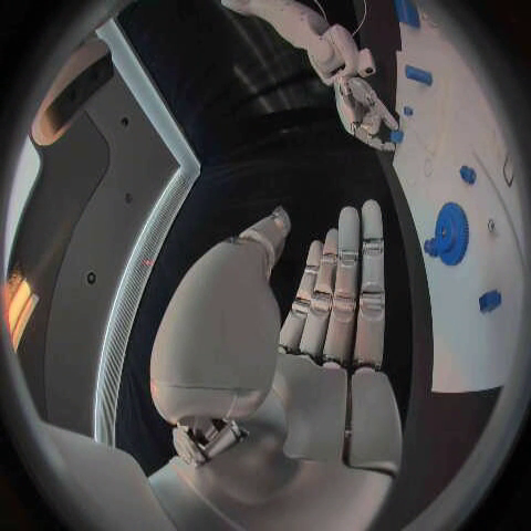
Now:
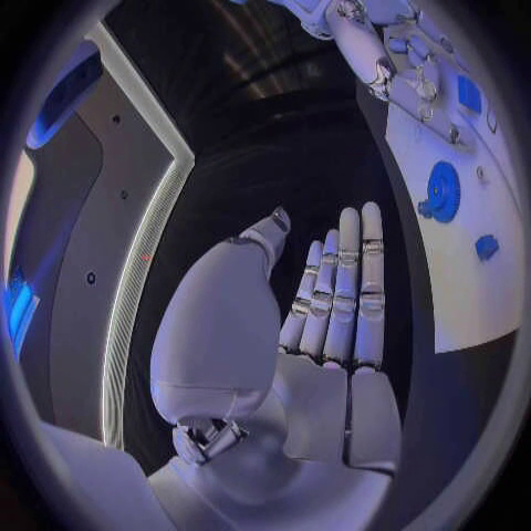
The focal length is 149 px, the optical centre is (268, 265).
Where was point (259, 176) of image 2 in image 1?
[263, 192]
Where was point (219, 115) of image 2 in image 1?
[226, 127]
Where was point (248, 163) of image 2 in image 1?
[253, 177]
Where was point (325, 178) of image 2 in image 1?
[330, 199]
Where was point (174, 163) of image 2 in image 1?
[179, 170]
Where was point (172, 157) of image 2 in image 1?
[178, 165]
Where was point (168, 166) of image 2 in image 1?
[174, 173]
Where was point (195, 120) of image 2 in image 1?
[202, 129]
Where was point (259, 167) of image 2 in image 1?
[264, 183]
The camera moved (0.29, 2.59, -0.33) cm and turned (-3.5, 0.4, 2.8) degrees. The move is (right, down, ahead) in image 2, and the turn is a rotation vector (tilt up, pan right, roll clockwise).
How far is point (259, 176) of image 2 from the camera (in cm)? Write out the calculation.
Same point in image 1: (263, 192)
Lens distortion: too large to triangulate
Depth: about 85.8 cm
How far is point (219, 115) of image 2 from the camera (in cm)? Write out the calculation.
Same point in image 1: (226, 127)
Lens distortion: too large to triangulate
Depth: about 105.5 cm
